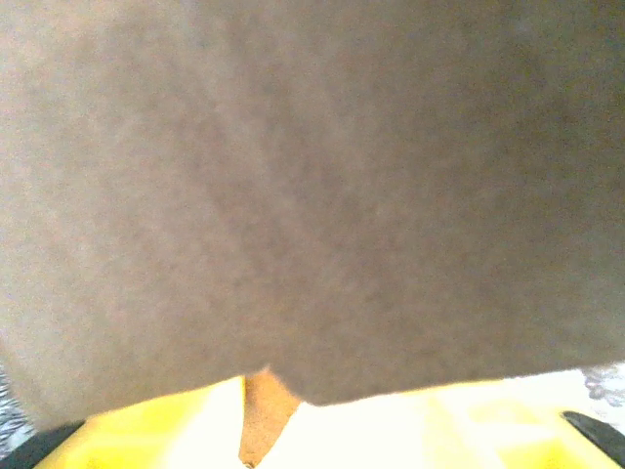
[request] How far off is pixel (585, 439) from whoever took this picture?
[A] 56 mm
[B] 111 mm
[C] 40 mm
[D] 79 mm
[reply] A
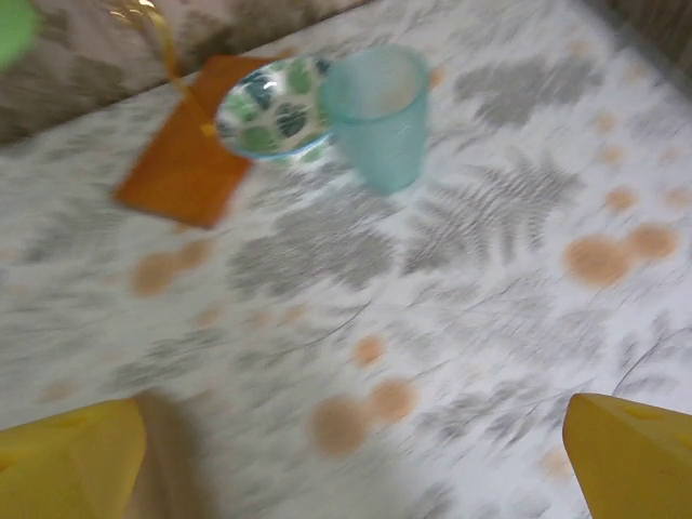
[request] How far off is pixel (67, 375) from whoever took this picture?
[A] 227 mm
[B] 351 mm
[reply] B
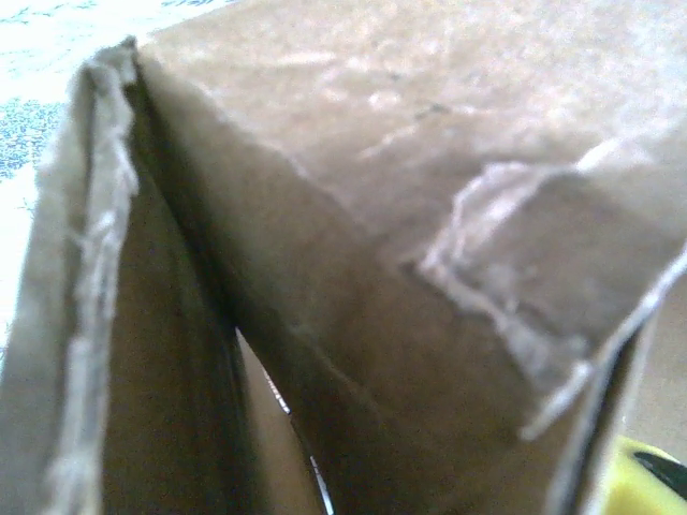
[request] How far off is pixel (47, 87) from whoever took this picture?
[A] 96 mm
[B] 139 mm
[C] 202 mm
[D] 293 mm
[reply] D
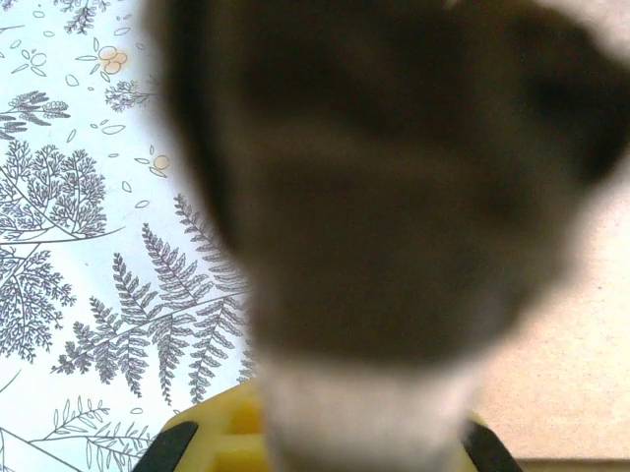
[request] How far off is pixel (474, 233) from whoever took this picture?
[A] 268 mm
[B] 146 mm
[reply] B
